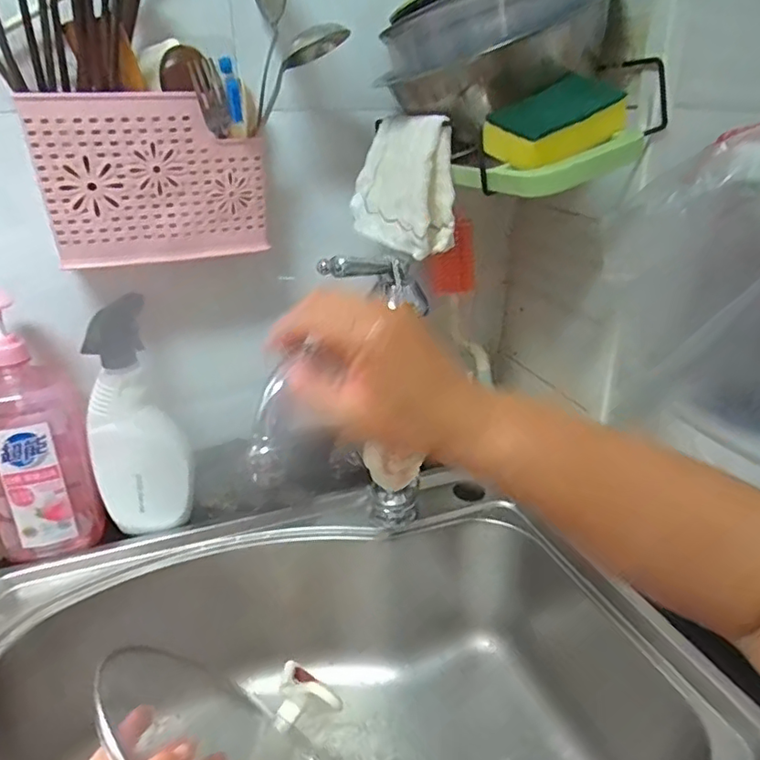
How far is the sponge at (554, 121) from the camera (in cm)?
44.8
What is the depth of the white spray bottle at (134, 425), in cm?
58.2
